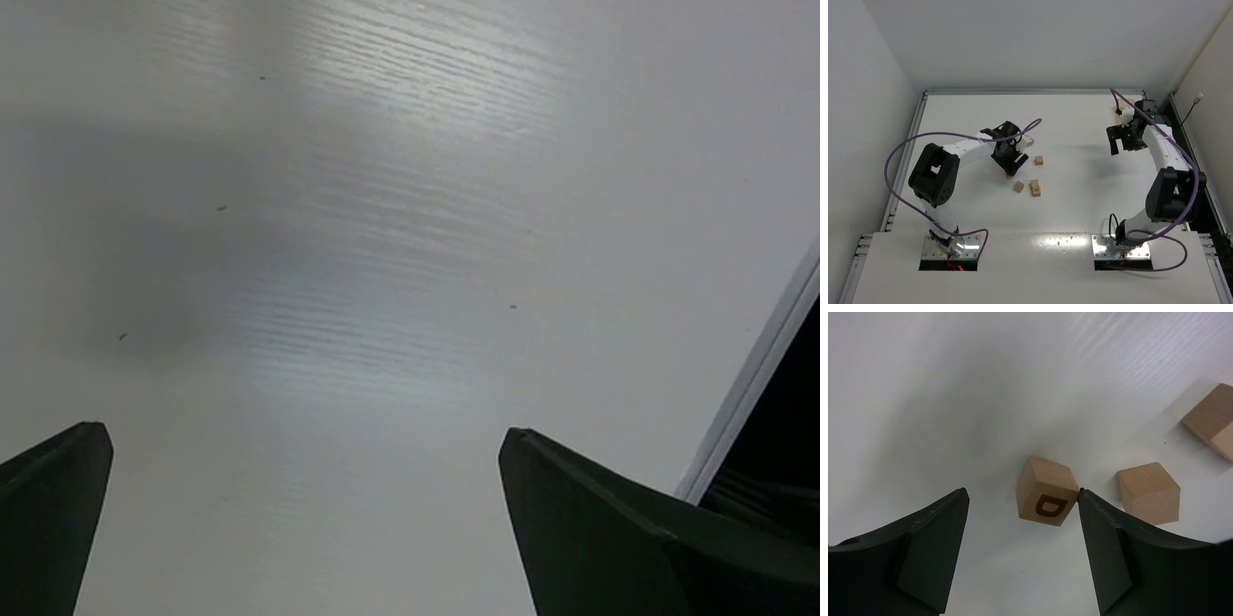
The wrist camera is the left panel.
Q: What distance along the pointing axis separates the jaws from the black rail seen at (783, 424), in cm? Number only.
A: 9.0
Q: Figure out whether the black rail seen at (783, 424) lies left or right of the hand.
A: right
